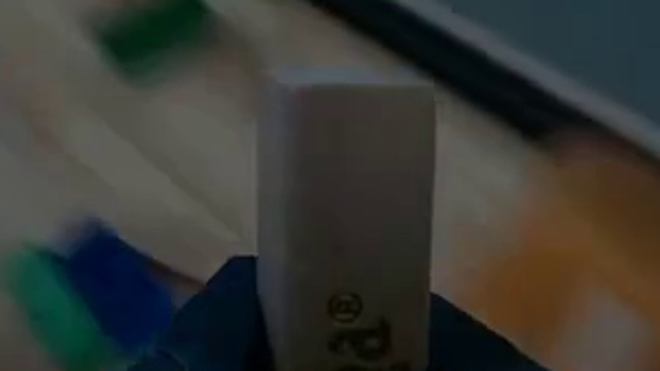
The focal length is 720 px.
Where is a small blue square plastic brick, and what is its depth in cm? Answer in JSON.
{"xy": [126, 297], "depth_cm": 31.0}
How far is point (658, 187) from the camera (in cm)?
26.2
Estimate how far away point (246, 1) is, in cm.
39.2
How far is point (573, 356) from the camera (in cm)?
25.4
